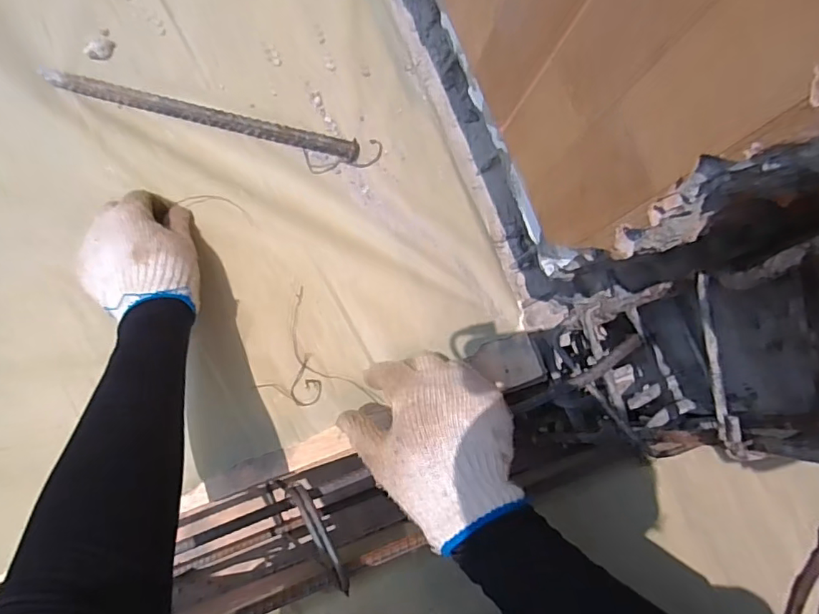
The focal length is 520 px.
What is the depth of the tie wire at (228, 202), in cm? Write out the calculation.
Endpoints: (176, 201), (253, 219)
Actual size ≈ 8.1 cm
Apparent size = √((253 - 176)² + (219 - 201)²) = 79 px
Depth = focal length · actual size / apparent size = 520 · 8.1 / 79 = 53.3 cm
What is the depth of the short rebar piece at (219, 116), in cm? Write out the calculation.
Endpoints: (44, 78), (358, 153)
Actual size ≈ 33.2 cm
Apparent size = √((358 - 44)² + (153 - 78)²) = 323 px
Depth = focal length · actual size / apparent size = 520 · 33.2 / 323 = 53.4 cm
